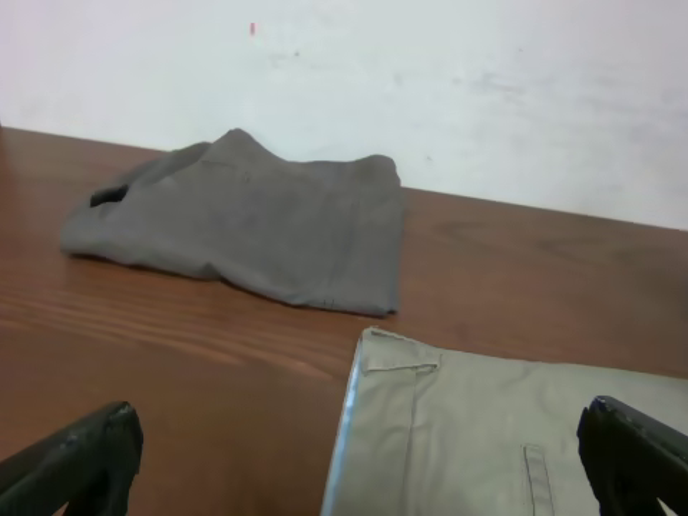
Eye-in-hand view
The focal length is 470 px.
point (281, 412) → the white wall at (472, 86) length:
42.5 centimeters.
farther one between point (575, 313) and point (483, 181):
Point (483, 181).
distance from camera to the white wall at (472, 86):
53.5 centimeters.
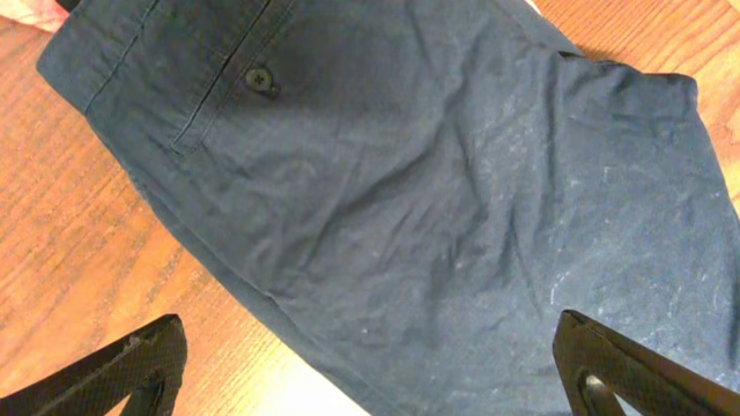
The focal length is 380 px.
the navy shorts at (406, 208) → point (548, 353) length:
14.5 centimeters.
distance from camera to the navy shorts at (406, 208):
24.9 centimeters.
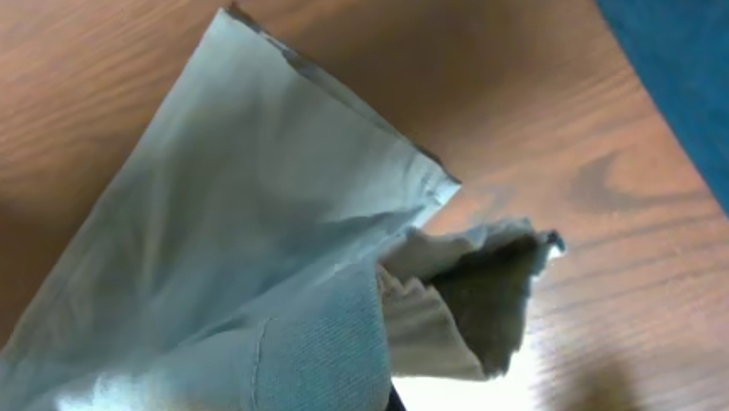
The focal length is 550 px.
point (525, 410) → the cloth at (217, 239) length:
27.2 centimeters.
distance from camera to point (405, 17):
41.4 centimeters.
